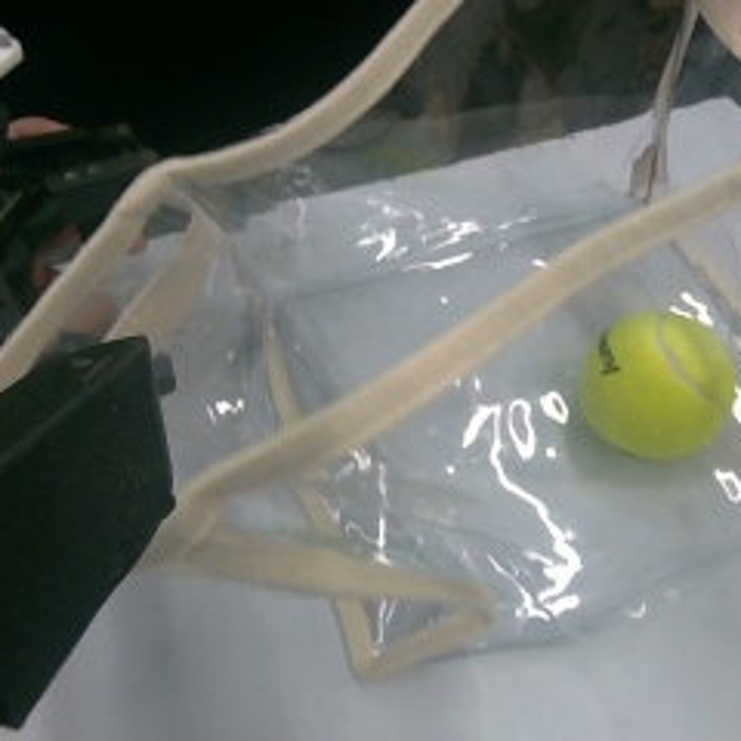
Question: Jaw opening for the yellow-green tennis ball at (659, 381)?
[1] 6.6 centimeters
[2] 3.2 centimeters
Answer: [1]

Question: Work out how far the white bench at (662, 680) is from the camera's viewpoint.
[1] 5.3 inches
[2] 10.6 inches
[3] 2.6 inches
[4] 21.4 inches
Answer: [2]

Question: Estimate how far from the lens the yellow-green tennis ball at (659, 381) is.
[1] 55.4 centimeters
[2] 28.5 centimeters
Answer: [2]

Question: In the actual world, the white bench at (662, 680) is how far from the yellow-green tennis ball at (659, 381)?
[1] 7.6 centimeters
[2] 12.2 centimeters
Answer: [2]

